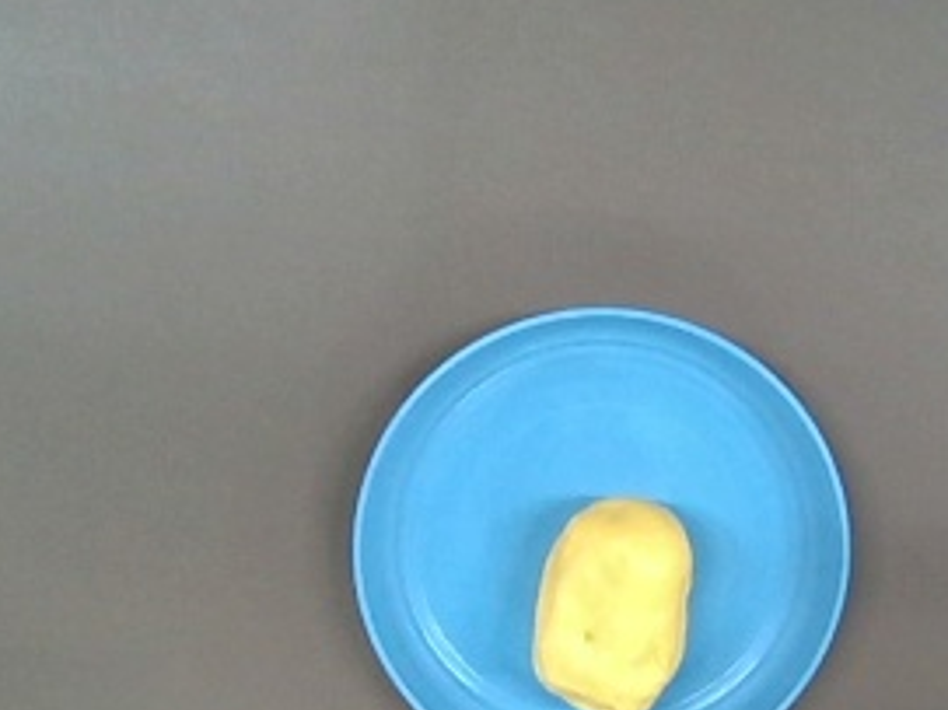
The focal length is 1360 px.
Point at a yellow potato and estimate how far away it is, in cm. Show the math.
Position in the image: (620, 561)
Edge pixels: (539, 596), (688, 621)
Size in the image = sqrt((688 - 539)^2 + (621 - 596)^2) = 151 px
Physical size: about 5.8 cm
Distance = focal length * physical size / size in the image = 1360 * 5.8 / 151 = 52.2 cm
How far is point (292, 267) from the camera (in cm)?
53.8
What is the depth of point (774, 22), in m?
0.519
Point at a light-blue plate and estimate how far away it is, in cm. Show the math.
Position in the image: (568, 410)
Edge pixels: (355, 549), (848, 549)
Size in the image = 848 - 355 = 493 px
Physical size: about 19.9 cm
Distance = focal length * physical size / size in the image = 1360 * 19.9 / 493 = 54.9 cm
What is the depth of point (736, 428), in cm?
54.6
